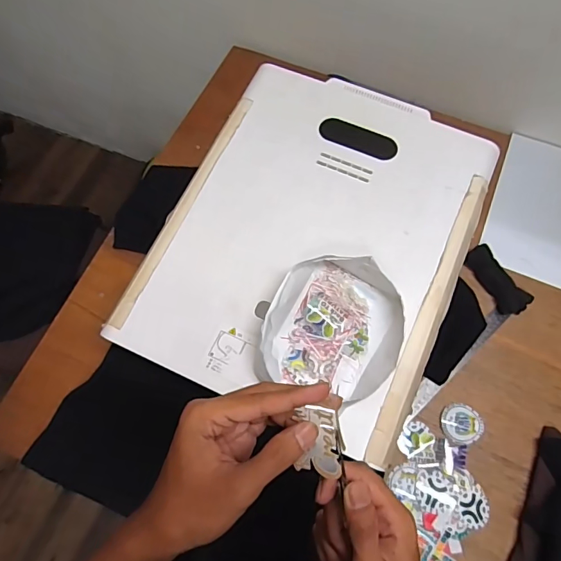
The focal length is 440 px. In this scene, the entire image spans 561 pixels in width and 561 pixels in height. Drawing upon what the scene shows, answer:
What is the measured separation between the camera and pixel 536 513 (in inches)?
24.54

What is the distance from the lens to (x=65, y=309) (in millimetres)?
751

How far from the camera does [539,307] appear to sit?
74.6 cm

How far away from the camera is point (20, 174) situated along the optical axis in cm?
181.5

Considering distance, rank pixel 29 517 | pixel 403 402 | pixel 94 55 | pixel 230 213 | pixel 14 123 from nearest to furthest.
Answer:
pixel 403 402, pixel 230 213, pixel 29 517, pixel 94 55, pixel 14 123

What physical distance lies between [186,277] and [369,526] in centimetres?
39.2

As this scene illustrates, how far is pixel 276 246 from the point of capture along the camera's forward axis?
608mm

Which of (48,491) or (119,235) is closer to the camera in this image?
(119,235)

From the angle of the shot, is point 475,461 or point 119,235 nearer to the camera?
point 475,461

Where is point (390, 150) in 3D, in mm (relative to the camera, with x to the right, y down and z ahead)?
(165, -195, 657)

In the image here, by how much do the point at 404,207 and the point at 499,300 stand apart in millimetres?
270

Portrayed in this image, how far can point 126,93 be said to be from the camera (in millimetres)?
1722

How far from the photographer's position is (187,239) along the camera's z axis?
61.8 cm

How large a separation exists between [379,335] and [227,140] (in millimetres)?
371

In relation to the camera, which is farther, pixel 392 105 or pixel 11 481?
pixel 11 481

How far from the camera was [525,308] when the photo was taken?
72.5cm

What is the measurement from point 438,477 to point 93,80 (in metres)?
1.800

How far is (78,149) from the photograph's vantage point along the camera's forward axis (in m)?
1.866

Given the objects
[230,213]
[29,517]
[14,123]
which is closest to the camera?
[230,213]

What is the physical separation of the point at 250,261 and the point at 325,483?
13.34 inches

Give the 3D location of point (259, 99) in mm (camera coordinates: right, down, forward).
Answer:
(-33, -286, 693)

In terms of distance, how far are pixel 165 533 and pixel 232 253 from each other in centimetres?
38.2

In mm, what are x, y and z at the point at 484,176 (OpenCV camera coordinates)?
(301, -153, 646)
